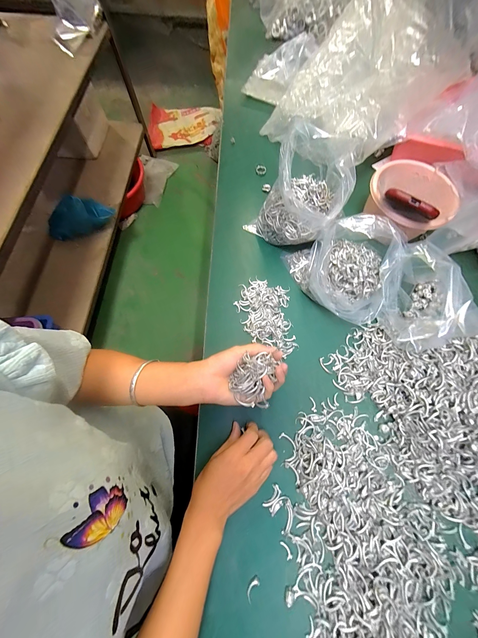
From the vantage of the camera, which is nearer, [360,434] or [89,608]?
[89,608]

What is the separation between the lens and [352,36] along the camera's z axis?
1.569 ft

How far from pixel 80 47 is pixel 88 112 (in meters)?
0.312

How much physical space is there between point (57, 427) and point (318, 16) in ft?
3.494

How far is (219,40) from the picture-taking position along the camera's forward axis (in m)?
1.033

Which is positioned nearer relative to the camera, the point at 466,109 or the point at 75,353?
the point at 75,353

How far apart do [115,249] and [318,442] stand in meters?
1.335

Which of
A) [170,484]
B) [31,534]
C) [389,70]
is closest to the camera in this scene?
[31,534]

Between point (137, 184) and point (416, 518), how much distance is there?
1.474 metres

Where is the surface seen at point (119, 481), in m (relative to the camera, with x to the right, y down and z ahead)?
(-0.112, 0.152, 0.216)

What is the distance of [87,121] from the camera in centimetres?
108.8

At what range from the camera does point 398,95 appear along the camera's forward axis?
430 mm

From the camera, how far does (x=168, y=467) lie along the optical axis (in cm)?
39.7

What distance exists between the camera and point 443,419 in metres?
0.311

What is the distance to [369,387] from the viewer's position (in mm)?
362

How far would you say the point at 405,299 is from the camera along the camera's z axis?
409mm

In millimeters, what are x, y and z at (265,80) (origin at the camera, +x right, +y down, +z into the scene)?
(67, -604, 586)

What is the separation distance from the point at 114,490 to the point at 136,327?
1.056 m

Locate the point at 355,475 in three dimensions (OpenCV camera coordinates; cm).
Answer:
(16.1, 21.7, 32.0)

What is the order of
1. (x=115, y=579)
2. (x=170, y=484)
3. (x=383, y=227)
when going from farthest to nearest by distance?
(x=170, y=484), (x=383, y=227), (x=115, y=579)

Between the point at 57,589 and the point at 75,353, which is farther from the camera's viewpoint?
the point at 75,353

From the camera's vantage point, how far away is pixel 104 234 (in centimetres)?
104.5

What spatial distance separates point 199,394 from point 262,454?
11.2cm
